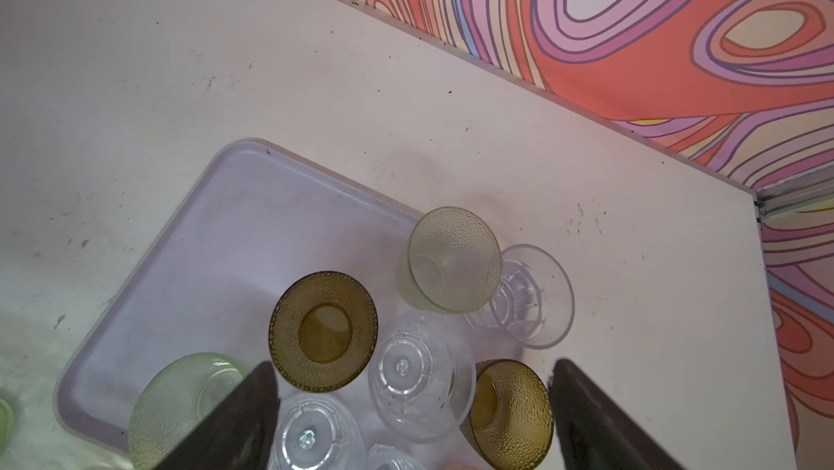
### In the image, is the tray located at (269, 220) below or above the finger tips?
Above.

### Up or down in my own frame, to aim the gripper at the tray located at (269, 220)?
Down.

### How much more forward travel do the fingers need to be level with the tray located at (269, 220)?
About 23.8 centimeters.

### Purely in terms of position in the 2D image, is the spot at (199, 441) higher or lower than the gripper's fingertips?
Lower.

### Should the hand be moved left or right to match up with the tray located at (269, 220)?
Left.

